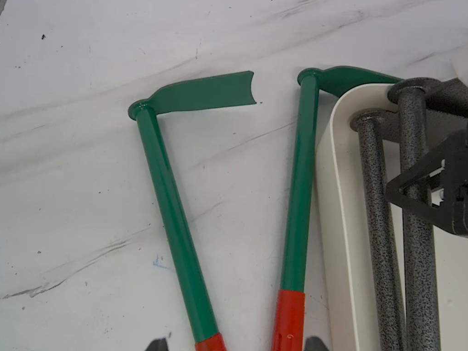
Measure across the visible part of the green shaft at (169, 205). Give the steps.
Actual size ≈ 22.3 cm
Edge pixels: (141, 104), (207, 338)
Apparent size = √((207 − 141)² + (338 − 104)²) = 243 px
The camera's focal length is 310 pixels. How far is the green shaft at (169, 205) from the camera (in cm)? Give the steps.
Depth = focal length × actual size ÷ apparent size = 310 × 22.3 ÷ 243 = 28.4 cm
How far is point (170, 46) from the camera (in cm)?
38.5
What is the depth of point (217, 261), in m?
0.295
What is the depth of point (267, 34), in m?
0.402
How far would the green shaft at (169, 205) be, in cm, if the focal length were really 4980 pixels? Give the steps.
Depth = focal length × actual size ÷ apparent size = 4980 × 22.3 ÷ 243 = 457.0 cm
